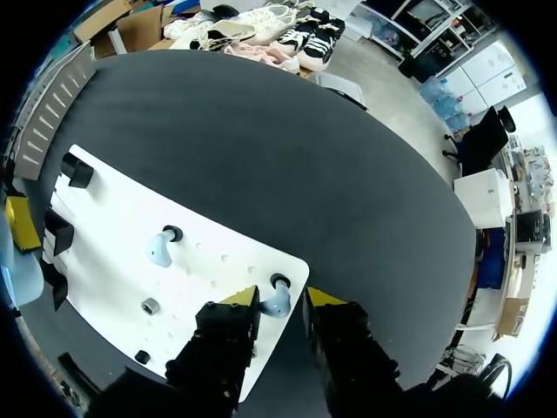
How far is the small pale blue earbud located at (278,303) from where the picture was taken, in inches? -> 3.3 inches.
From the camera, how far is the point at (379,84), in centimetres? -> 127.2 centimetres.
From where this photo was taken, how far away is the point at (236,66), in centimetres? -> 14.6 centimetres.
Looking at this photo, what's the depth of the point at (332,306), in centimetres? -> 8.6 centimetres.
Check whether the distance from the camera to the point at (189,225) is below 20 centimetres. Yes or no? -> Yes.
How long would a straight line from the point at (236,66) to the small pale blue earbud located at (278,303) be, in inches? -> 8.8 inches.
